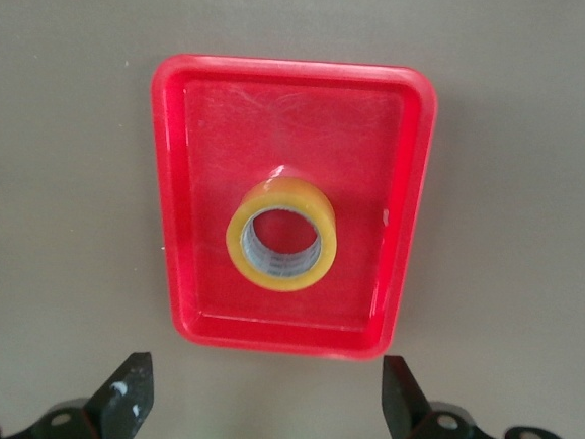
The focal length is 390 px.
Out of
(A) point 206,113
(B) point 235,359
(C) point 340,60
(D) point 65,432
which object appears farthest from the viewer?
(B) point 235,359

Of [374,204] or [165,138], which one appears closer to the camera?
[165,138]

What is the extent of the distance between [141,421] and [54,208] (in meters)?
0.400

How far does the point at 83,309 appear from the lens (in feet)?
1.693

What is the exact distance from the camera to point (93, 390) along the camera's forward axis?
0.578 m

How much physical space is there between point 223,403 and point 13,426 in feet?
1.169

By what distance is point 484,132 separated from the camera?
0.383 m

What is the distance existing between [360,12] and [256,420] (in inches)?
21.38

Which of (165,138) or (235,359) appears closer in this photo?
(165,138)

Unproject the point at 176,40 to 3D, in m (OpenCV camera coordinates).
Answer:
(-0.111, -0.171, 0.375)

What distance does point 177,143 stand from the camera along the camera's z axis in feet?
1.313

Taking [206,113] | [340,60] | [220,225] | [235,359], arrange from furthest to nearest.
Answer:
[235,359], [220,225], [206,113], [340,60]

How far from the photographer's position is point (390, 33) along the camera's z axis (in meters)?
0.356

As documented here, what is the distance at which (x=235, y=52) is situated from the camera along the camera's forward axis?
1.227 feet

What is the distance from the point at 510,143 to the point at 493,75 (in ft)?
0.228

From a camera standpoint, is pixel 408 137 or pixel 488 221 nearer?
pixel 408 137

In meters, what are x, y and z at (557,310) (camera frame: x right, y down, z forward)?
(0.314, 0.107, 0.455)

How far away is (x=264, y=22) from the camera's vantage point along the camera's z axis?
362mm

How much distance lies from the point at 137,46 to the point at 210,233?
20.6 centimetres

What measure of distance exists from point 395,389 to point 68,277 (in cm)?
48.9

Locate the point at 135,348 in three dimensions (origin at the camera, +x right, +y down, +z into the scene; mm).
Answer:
(-216, 177, 536)

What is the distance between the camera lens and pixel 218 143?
0.411 metres

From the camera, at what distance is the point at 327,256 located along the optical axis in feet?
1.314
